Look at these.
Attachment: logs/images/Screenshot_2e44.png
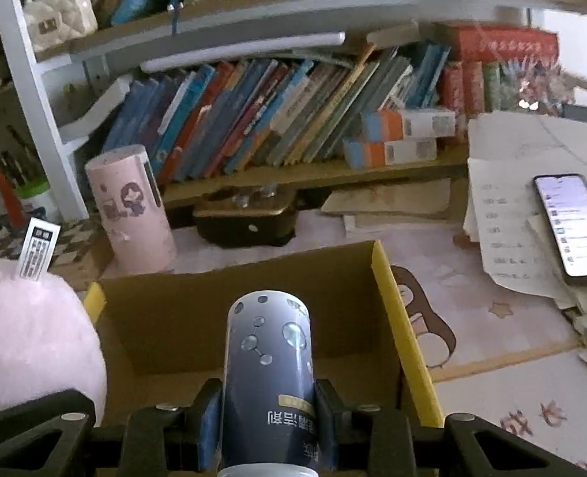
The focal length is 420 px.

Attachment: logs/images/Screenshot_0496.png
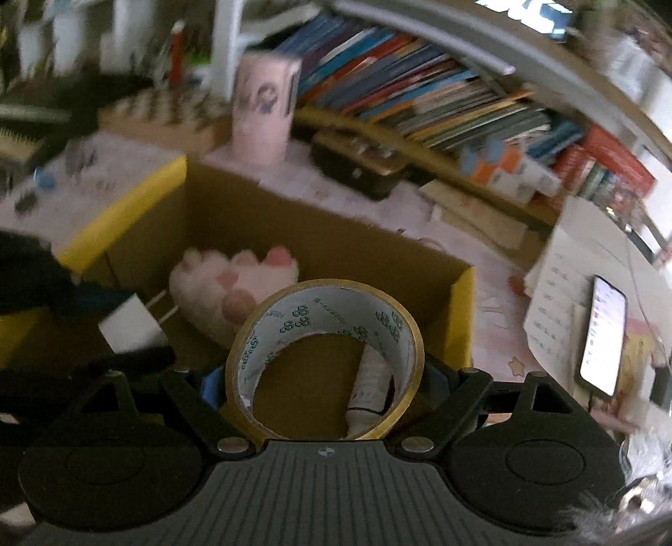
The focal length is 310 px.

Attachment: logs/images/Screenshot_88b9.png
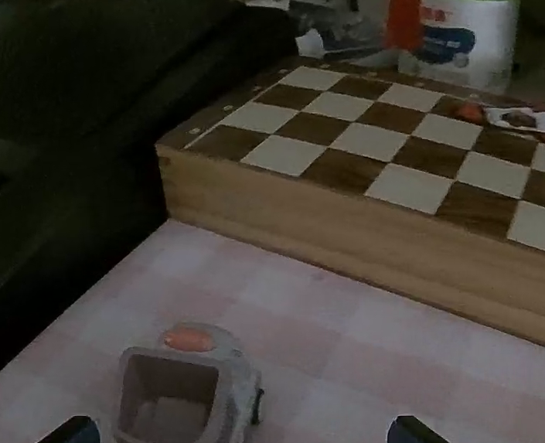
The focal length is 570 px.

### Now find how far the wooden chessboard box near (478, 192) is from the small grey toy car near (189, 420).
~6.0 inches.

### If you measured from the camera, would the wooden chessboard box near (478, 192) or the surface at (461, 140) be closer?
The wooden chessboard box near (478, 192).

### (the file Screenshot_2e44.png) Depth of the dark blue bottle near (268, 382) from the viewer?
~4.8 inches.

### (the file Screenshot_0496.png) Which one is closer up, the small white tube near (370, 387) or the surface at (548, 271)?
The small white tube near (370, 387).

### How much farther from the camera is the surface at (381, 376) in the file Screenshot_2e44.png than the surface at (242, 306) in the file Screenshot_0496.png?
5.9 inches.

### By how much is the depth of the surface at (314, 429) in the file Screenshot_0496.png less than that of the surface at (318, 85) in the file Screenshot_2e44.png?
17.4 inches.

